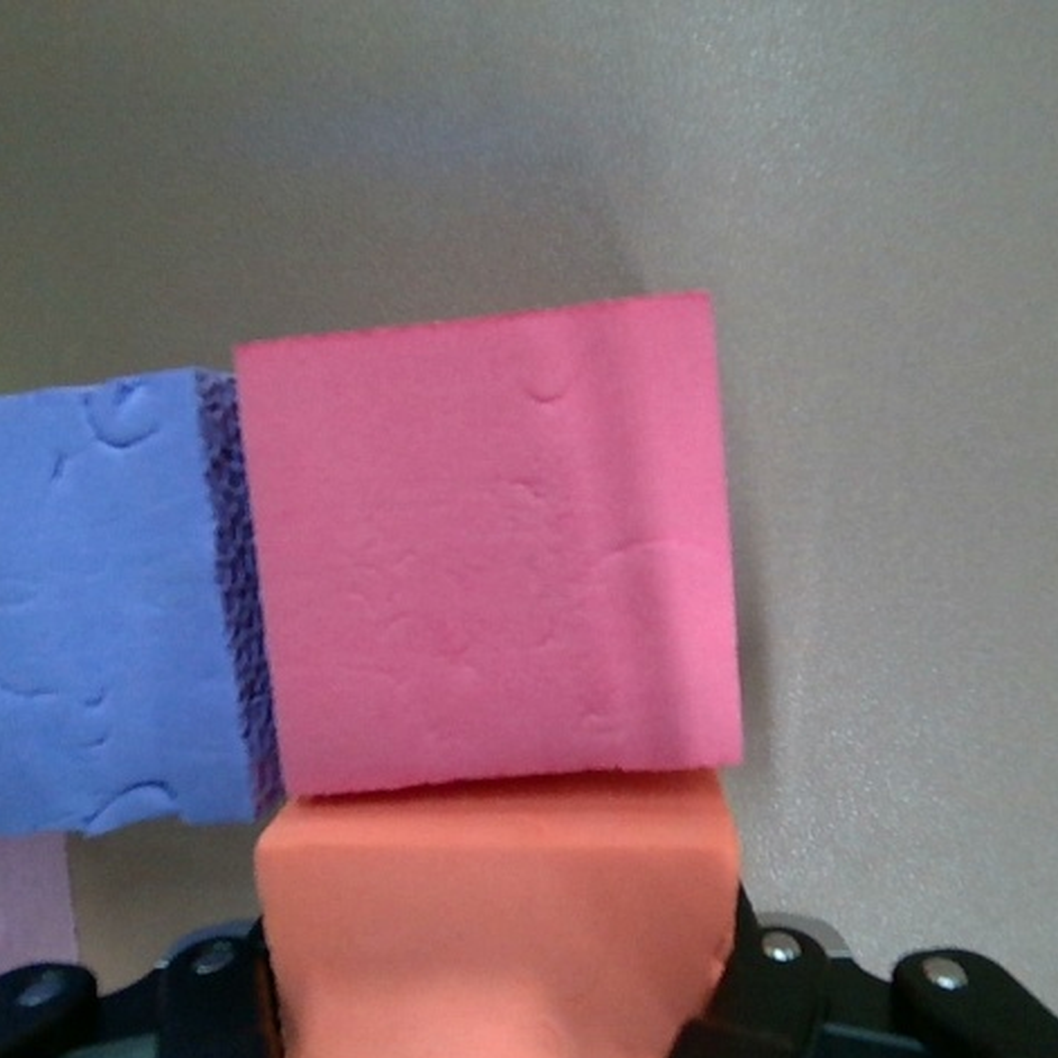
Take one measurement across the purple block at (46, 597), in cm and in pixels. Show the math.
Real span ≈ 6.0 cm
Edges: (28, 395), (67, 829)
Span in pixels = √((67 - 28)² + (829 - 395)²) = 436 px
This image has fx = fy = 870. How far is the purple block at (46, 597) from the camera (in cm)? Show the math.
Depth = focal length · real span / span in pixels = 870 · 6.0 / 436 = 12.0 cm
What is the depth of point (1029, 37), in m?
0.157
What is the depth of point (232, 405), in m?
0.121
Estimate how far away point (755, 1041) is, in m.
0.088
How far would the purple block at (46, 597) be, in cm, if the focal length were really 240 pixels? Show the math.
Depth = focal length · real span / span in pixels = 240 · 6.0 / 436 = 3.3 cm
